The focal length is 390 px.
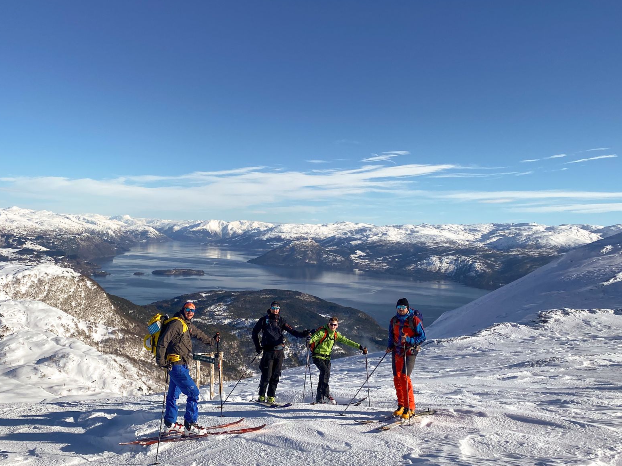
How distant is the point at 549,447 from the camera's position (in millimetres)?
6595

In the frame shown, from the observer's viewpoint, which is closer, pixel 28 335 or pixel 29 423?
pixel 29 423

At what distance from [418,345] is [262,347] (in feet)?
14.0

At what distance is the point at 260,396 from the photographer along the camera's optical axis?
34.8 ft

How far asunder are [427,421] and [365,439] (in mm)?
1700

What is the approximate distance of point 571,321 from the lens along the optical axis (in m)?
23.3

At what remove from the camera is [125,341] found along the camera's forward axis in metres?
56.5

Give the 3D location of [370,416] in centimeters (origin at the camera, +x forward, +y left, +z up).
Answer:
(880, -135, -425)

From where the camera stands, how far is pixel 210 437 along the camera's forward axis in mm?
7669

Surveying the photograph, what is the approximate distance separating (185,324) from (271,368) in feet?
10.5

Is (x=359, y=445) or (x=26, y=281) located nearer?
(x=359, y=445)

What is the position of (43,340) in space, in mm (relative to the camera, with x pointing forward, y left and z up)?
(32213, 23605, -9504)

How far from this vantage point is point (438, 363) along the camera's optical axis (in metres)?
17.9

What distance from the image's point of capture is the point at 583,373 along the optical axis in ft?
44.1

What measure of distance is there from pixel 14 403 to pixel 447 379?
1423 cm

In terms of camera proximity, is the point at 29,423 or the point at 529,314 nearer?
the point at 29,423

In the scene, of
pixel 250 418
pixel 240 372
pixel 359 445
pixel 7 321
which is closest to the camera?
pixel 359 445

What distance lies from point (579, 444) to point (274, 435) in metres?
5.37

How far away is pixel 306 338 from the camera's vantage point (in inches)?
440

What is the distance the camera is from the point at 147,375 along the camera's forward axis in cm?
4283

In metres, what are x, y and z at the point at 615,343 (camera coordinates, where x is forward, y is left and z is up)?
(18.22, -13.81, -5.08)

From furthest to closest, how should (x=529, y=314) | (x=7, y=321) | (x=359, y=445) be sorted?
(x=7, y=321) → (x=529, y=314) → (x=359, y=445)

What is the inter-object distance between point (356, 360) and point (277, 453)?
16570 mm
